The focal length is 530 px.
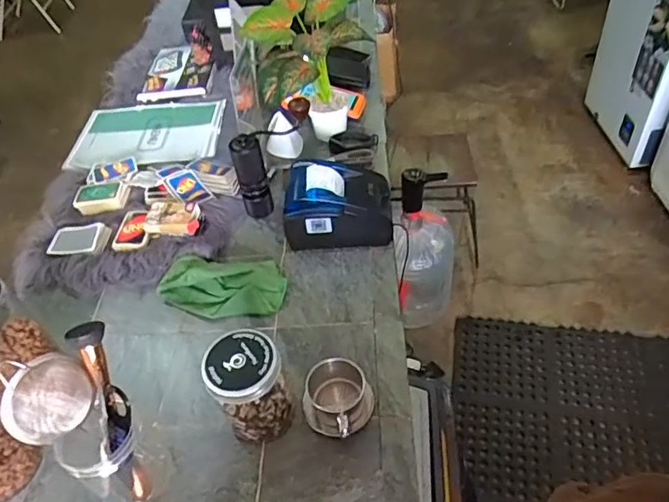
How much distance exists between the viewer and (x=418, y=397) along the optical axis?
3.308 ft

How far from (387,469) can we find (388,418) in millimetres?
67

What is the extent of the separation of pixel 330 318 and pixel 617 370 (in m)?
1.433

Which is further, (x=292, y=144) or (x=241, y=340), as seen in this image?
(x=292, y=144)

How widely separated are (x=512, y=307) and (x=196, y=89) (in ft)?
4.625

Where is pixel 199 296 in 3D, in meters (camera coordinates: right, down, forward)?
(-0.216, 0.073, 0.841)

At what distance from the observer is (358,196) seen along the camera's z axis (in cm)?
87.2

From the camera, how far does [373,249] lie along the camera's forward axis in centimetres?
89.0

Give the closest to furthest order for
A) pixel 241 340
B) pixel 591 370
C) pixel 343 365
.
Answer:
1. pixel 241 340
2. pixel 343 365
3. pixel 591 370

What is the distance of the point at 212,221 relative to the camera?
954 millimetres

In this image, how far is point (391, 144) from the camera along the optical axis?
2.001m

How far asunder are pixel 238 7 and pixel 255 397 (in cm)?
89.2

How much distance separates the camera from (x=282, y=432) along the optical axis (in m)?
0.680

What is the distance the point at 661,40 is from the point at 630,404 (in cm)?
149.9

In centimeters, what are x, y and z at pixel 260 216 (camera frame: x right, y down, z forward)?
(-13.7, -6.3, 97.4)

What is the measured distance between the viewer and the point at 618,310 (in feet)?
6.505

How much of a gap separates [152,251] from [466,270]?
149.9cm

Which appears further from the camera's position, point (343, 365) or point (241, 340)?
point (343, 365)

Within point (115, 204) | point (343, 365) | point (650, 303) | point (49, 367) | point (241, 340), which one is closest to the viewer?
point (49, 367)

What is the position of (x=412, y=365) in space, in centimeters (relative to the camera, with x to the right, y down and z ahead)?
(27.3, 39.8, 183.3)

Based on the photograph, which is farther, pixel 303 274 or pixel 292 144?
pixel 292 144

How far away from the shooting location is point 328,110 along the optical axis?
1.078 metres

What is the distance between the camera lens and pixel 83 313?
34.70 inches
